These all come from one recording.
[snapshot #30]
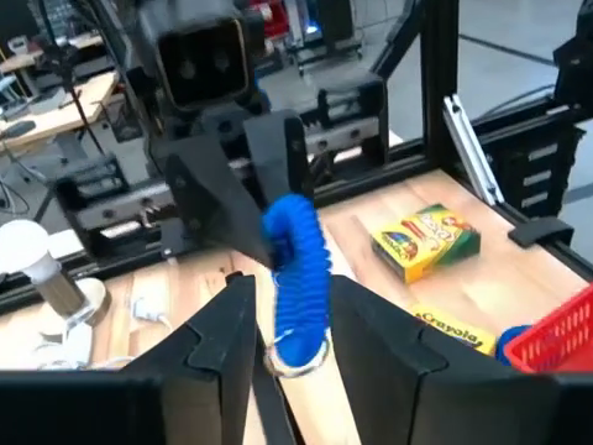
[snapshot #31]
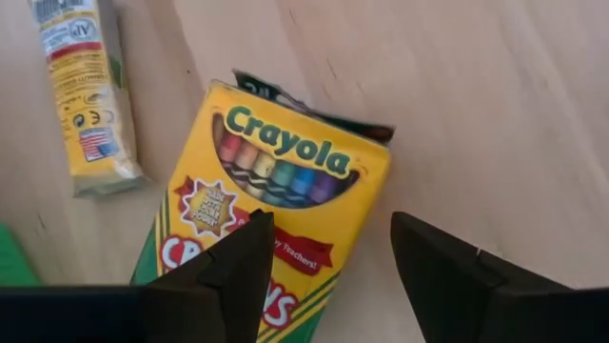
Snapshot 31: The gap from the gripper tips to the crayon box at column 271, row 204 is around 24 mm.
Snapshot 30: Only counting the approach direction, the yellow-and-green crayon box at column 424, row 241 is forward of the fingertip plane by 313 mm.
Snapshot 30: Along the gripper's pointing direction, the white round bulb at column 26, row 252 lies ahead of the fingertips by 323 mm.
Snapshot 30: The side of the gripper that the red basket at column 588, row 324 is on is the right.
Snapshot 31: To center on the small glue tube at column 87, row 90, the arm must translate left.
